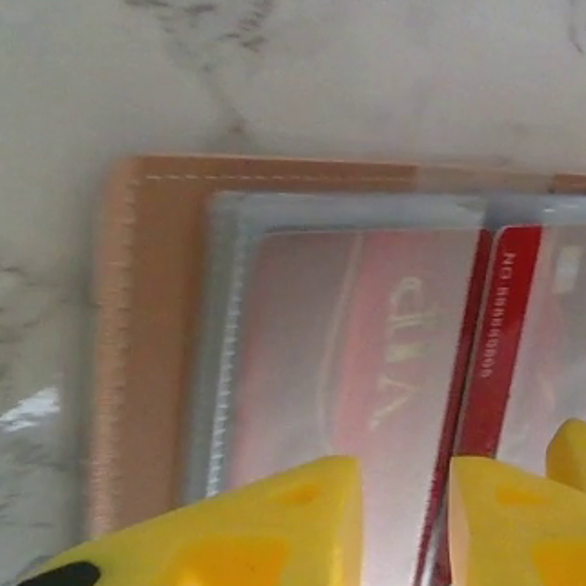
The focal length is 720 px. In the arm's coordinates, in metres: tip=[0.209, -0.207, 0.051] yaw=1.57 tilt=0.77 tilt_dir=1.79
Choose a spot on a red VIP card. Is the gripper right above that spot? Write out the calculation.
Red VIP card: at (346, 366)
Where the gripper would land: (273, 400)
Gap right in the image ≈ 0.017 m
Gap up in the image ≈ -0.001 m
Image right, in the arm's axes = (cos(yaw), sin(yaw)) = (cos(1.57), sin(1.57)) = (0.001, 1.000)
Image up, in the arm's axes = (-sin(yaw), cos(yaw)) = (-1.000, 0.001)
Move = gap right * image right + gap up * image up = 0.017 * (0.001, 1.000) + (-0.001) * (-1.000, 0.001) = (0.001, 0.017) m
New position = tip + move = (0.209, -0.207) + (0.001, 0.017) = (0.210, -0.190) m
Distance to move = sqrt(0.001^2 + 0.017^2) = 0.017 m
Lined up (within 0.02 m)? 0.017 < 0.02, so yes
